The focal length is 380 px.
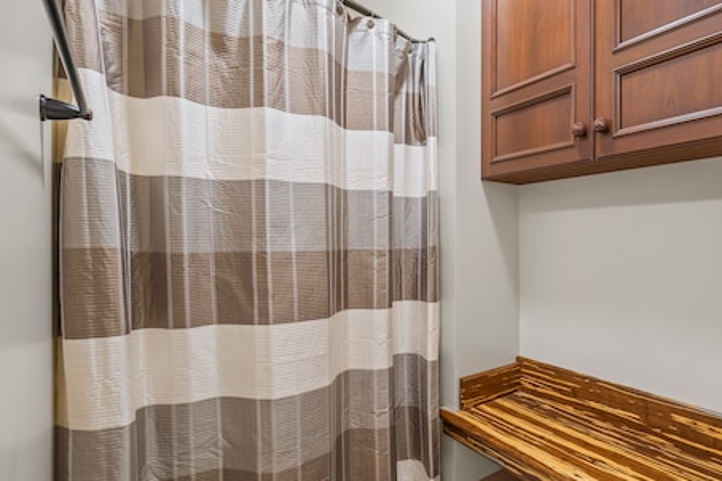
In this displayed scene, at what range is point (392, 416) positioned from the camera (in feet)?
4.43

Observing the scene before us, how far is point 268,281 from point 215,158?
1.16ft

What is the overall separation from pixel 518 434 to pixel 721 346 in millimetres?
640

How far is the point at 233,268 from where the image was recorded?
1.09m

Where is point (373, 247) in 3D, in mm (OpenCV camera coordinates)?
(57, 23, 1273)

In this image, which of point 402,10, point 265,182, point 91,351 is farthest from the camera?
point 402,10

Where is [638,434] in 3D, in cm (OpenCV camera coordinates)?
(89, 62, 111)

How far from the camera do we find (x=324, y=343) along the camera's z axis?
3.78ft

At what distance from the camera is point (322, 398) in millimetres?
1155

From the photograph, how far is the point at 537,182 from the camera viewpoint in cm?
143

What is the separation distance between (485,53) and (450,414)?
1328 mm

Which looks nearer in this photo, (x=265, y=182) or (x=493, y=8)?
(x=265, y=182)

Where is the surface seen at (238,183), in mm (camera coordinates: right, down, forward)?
(-316, -154, 1089)

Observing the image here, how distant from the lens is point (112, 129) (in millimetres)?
962

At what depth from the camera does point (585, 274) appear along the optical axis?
1282 millimetres

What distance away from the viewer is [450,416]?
132cm

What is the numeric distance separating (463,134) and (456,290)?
1.89 ft

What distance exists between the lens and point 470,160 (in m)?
1.38

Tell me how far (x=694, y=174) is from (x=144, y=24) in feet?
5.09

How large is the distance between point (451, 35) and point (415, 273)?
87cm

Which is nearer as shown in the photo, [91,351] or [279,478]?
[91,351]

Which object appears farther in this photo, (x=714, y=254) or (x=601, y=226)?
(x=601, y=226)

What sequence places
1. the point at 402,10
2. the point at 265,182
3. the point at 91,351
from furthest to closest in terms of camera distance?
the point at 402,10 > the point at 265,182 > the point at 91,351
